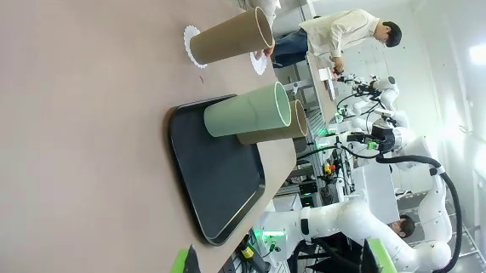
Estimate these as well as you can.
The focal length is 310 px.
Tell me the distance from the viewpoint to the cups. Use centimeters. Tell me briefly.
That's 57.1 cm.

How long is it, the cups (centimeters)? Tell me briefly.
Maybe 16.9 cm.

